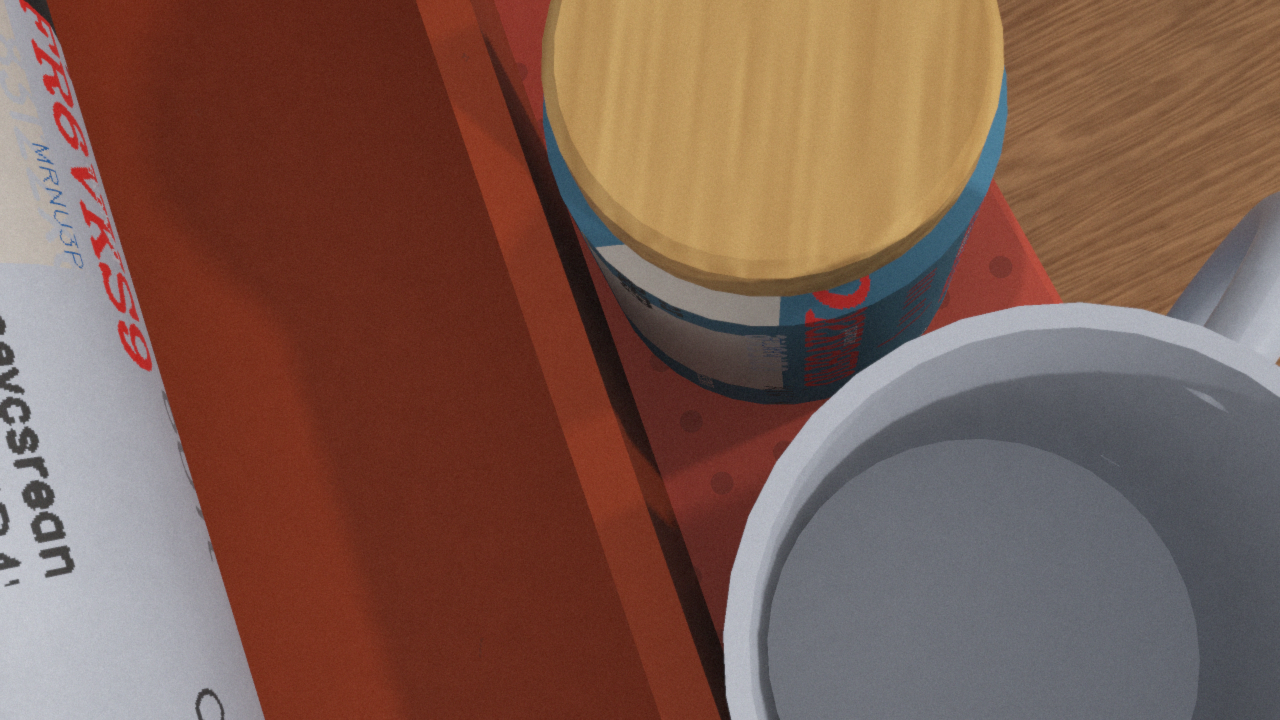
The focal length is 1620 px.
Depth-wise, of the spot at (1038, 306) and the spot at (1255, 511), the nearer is the spot at (1038, 306).
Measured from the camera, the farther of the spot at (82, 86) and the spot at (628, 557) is the spot at (82, 86).
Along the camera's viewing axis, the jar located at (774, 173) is 21 cm out.
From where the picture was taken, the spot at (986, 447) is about 30 cm away.
